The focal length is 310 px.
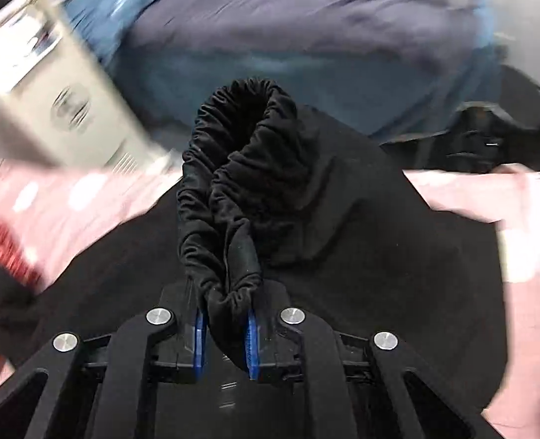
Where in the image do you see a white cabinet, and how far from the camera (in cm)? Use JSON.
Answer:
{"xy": [64, 95], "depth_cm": 83.0}

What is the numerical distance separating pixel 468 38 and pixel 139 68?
1119 mm

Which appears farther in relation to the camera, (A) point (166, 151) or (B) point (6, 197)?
(A) point (166, 151)

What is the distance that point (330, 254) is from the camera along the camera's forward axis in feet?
0.678

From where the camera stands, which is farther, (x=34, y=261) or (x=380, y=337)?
(x=34, y=261)

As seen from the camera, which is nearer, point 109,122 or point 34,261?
point 34,261

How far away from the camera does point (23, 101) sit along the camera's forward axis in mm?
698

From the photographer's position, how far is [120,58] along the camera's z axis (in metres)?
1.020

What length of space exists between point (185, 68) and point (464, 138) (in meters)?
0.884

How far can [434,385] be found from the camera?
0.058 meters

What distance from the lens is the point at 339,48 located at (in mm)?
559

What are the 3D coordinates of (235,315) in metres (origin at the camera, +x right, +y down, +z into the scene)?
(-0.010, 0.029, 0.090)

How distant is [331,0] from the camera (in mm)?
588

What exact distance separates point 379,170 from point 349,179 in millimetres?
29

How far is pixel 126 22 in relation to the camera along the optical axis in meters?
0.927

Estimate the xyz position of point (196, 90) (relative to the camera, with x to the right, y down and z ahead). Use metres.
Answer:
(-0.243, -0.439, 0.956)

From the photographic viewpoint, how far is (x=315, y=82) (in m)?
0.656

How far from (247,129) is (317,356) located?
0.387 feet
